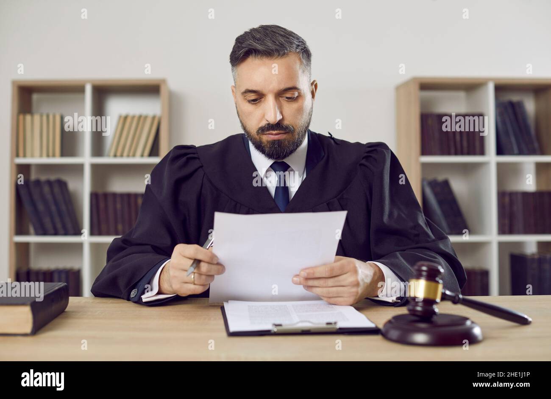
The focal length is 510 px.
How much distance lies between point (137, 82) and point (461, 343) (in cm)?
307

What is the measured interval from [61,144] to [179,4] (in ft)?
4.49

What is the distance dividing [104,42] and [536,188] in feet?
11.5

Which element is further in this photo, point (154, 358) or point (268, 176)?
point (268, 176)

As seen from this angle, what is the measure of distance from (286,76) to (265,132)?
223 millimetres

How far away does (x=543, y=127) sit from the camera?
383cm

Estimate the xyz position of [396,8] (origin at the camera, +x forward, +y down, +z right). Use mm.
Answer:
(3949, -1475, 937)

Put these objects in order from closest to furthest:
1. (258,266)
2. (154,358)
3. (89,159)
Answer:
1. (154,358)
2. (258,266)
3. (89,159)

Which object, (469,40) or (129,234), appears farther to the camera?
(469,40)

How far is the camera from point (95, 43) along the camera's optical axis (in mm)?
3863

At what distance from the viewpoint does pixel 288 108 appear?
6.38 feet

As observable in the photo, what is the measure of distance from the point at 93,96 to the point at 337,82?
5.88 ft

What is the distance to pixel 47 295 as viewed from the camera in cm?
112

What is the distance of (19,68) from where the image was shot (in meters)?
3.87

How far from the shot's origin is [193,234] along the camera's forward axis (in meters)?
1.93

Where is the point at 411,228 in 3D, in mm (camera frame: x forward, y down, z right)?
(1802, 101, 480)

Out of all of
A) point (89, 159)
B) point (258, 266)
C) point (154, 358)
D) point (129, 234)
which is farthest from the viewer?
point (89, 159)

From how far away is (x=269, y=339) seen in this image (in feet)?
3.30

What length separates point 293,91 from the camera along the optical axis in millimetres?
1933

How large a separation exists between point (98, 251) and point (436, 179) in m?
2.53

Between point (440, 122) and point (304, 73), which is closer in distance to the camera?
point (304, 73)

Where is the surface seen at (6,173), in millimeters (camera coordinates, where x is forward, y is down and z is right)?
(3869, -198, -2039)

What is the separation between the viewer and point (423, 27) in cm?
397
